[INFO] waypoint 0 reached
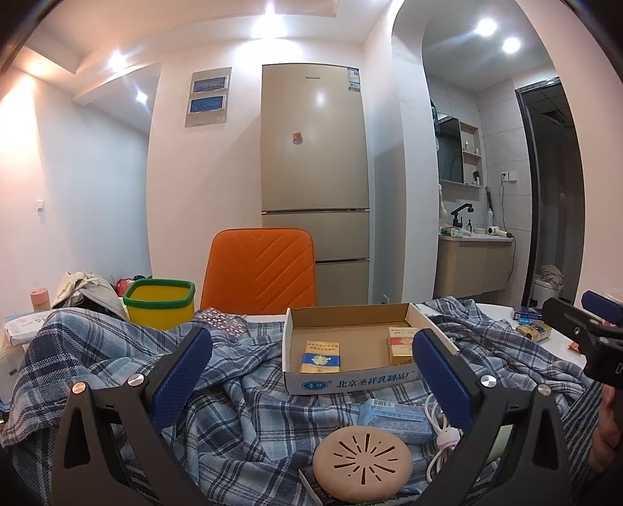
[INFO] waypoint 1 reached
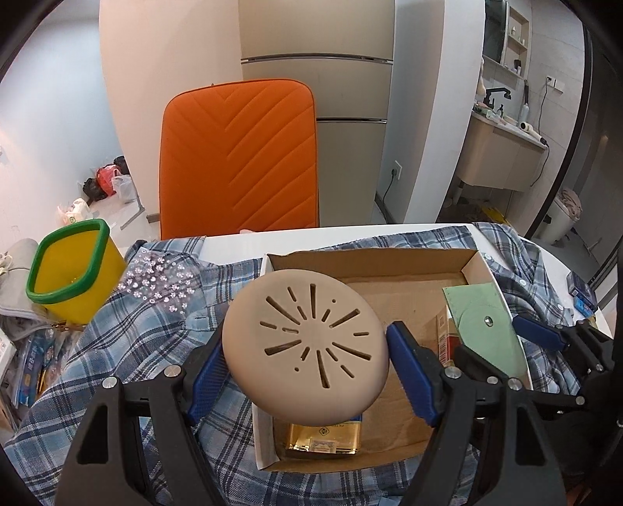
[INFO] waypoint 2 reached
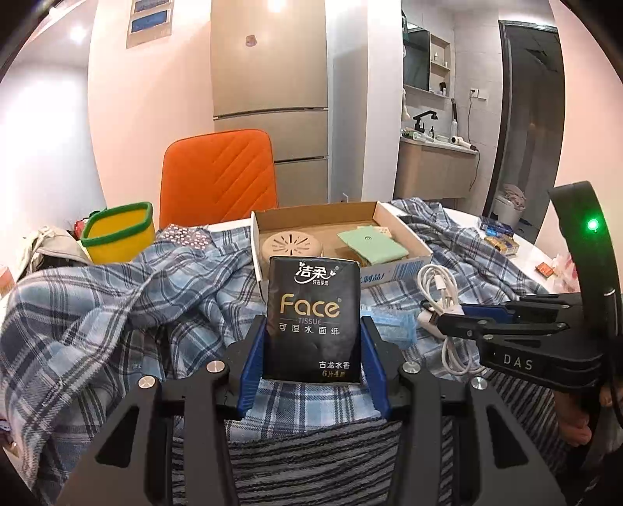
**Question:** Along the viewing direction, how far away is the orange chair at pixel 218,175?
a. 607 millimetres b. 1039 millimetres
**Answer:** a

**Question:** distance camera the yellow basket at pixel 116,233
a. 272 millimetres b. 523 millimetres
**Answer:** a

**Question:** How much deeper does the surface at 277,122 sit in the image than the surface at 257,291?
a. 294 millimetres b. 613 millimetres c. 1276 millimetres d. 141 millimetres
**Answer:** b

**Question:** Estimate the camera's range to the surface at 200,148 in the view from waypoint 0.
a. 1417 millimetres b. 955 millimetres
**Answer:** a

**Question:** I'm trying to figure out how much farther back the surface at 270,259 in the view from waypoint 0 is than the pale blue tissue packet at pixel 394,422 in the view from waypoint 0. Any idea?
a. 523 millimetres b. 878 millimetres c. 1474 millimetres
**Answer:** a

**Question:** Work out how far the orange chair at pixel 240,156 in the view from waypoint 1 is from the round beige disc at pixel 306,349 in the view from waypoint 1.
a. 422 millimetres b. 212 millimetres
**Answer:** a

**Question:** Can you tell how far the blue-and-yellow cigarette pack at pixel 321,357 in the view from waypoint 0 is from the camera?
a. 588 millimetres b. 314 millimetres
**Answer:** b

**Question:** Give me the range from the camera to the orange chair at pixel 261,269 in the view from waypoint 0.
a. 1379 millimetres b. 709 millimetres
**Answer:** b

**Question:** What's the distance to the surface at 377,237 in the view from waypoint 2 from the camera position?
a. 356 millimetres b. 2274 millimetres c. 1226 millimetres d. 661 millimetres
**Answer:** a

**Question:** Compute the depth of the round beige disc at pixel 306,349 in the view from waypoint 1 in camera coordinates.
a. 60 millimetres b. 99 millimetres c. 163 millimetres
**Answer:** b

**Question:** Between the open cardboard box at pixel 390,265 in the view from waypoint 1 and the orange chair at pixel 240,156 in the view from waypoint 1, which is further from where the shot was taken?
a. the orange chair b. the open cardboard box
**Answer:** a

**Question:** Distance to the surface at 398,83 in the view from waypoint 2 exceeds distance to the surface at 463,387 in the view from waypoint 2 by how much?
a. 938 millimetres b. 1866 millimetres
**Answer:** a

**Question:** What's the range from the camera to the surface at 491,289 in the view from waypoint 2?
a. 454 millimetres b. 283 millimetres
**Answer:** b

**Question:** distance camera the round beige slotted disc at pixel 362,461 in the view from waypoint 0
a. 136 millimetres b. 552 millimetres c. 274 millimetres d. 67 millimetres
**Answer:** a

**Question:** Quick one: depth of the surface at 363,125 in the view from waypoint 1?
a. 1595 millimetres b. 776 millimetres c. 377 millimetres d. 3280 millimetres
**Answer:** b

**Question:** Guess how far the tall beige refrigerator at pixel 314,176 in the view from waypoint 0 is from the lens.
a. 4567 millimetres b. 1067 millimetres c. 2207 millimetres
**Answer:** b

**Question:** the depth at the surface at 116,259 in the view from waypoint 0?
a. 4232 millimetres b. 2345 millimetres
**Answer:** b

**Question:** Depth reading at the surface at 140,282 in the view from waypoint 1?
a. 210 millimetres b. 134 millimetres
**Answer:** a

